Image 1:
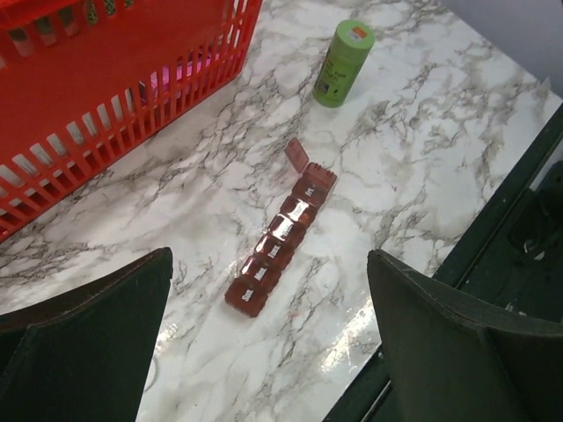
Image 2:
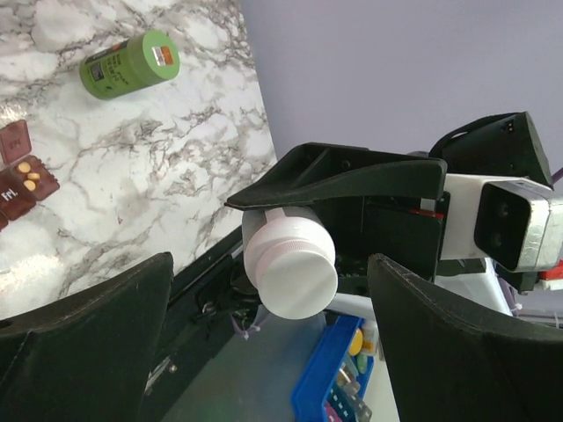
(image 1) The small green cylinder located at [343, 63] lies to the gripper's right.
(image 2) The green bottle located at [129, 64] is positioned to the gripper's left.
